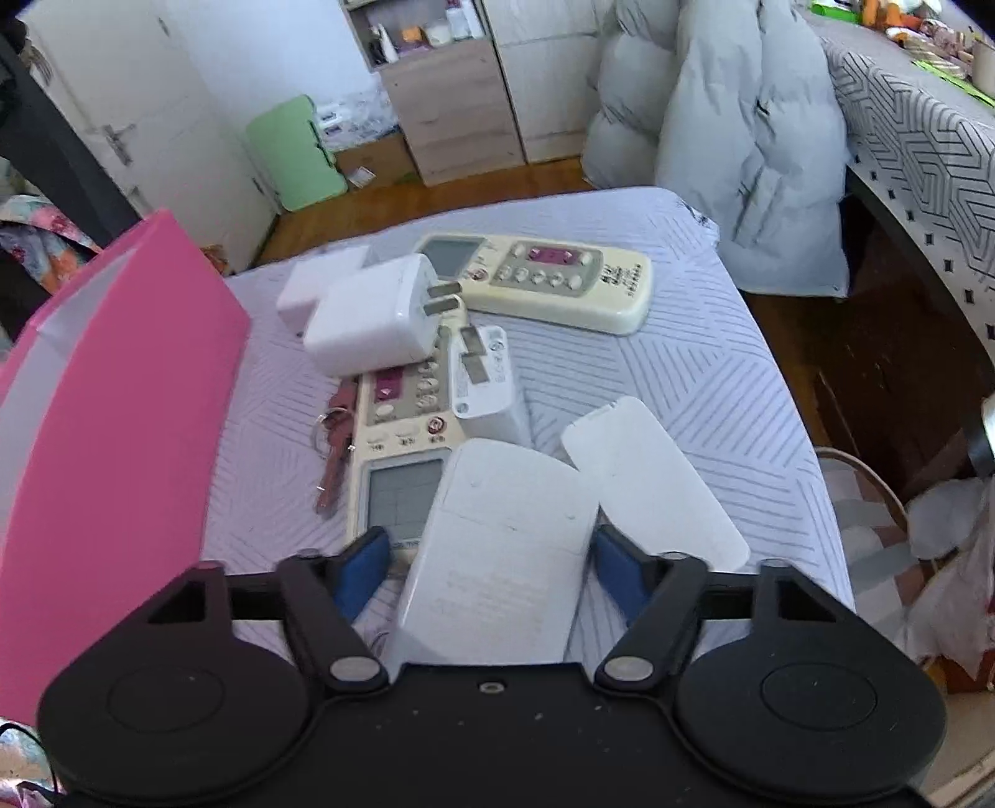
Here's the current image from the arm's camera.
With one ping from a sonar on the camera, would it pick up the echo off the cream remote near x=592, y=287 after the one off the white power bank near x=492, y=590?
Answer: Yes.
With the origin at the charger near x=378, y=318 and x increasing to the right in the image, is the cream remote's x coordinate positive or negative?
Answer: Positive.
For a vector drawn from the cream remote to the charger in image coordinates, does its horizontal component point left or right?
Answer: Left.
